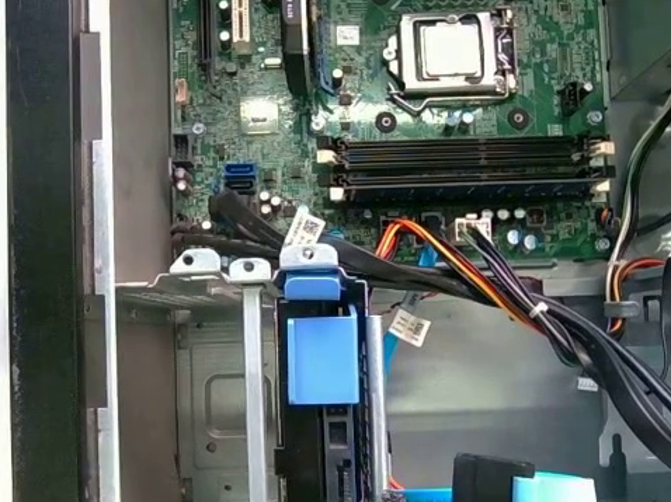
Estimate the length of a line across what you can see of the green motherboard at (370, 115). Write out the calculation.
True span ≈ 24.3 cm
Edge pixels: (173, 115), (604, 115)
Span in pixels = 604 - 173 = 431 px
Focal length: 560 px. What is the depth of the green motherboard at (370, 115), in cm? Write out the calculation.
Depth = focal length · true span / span in pixels = 560 · 24.3 / 431 = 31.6 cm
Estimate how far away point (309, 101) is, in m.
0.311
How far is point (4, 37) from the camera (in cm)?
15.3
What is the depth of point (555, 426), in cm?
32.4
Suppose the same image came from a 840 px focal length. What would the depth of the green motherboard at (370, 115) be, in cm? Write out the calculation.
Depth = focal length · true span / span in pixels = 840 · 24.3 / 431 = 47.4 cm
